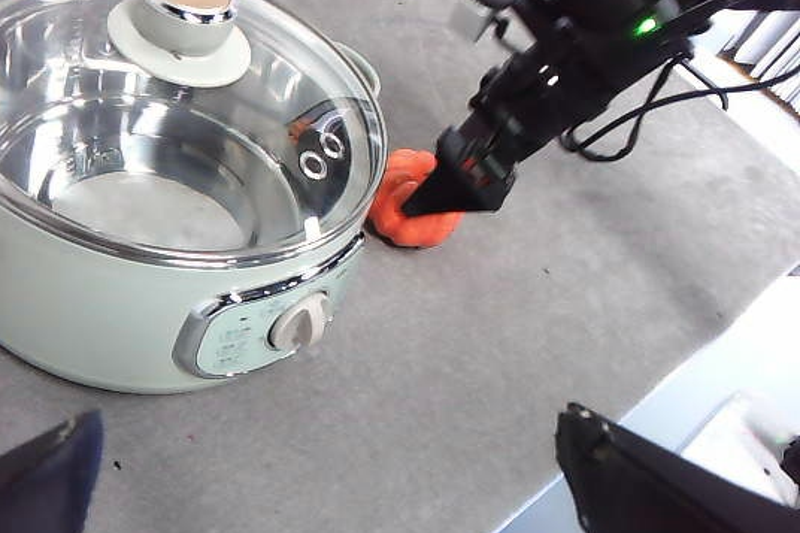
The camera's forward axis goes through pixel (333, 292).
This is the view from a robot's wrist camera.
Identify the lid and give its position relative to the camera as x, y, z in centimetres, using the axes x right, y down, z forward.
-8.6, -9.0, 49.1
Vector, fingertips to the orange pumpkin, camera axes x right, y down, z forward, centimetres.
6.0, -12.7, 39.8
